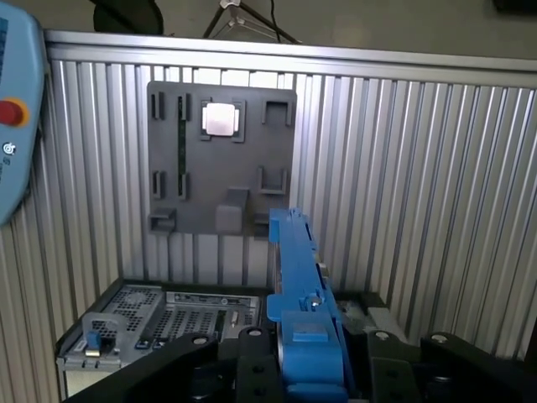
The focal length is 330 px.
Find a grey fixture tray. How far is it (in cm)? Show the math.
Position in the image: (221, 142)
Edge pixels: (149, 156), (291, 162)
Size in pixels = √((291 - 149)² + (162 - 156)²) = 142 px
True size ≈ 20.4 cm
Depth = focal length × true size / size in pixels = 330 × 20.4 / 142 = 47.4 cm
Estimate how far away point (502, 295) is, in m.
0.54
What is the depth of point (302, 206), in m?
0.50
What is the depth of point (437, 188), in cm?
50.3
